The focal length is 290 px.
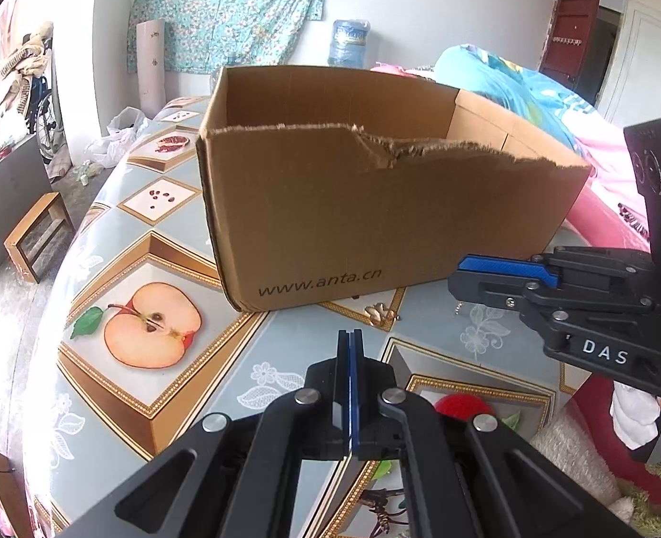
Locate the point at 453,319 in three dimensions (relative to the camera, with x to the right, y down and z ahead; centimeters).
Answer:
(8.5, 3.5, 19.0)

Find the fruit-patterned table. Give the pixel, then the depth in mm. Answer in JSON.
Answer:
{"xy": [300, 341], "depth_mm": 168}

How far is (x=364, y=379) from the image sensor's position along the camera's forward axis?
0.093m

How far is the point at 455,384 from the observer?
0.156 metres

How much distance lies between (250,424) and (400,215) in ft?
0.405

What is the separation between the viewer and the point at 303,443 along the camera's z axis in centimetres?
7.1

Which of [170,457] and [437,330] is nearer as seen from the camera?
[170,457]

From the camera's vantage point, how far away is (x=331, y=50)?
161.9cm

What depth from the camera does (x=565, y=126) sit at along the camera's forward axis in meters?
0.445

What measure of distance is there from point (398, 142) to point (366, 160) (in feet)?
0.054

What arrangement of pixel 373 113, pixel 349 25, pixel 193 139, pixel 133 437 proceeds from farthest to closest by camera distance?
pixel 349 25 → pixel 193 139 → pixel 373 113 → pixel 133 437

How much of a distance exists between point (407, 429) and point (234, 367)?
112 mm

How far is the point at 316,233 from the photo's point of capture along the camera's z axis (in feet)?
0.475

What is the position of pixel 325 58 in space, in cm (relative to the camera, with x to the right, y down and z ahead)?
(-6.3, -153.3, 173.9)

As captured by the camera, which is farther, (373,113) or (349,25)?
(349,25)

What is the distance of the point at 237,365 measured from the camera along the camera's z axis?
0.152m

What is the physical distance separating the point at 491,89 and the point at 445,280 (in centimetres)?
49.2

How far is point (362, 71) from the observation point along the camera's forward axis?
27.5 cm
